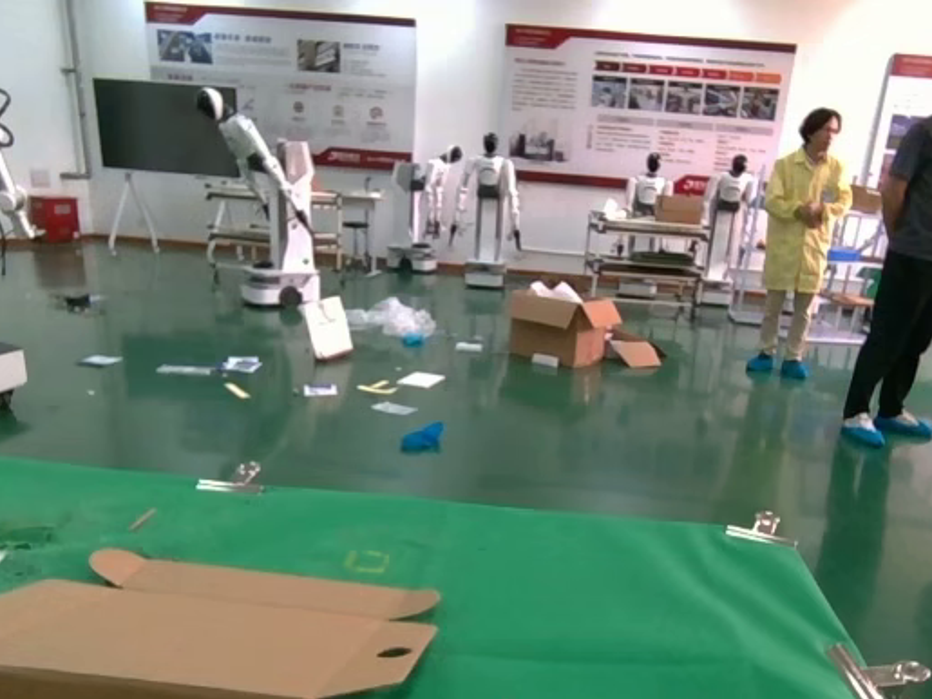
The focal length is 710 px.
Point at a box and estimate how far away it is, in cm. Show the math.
Location: (563, 330)
Edges: (510, 325), (606, 334)
Size in the image = √((606 − 510)² + (334 − 325)²) = 96 px
Real size ≈ 61.9 cm
Distance = focal length × real size / size in the image = 710 × 61.9 / 96 = 457.8 cm
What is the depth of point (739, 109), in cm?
612.8
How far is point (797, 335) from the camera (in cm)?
483.3
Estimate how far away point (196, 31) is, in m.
6.189
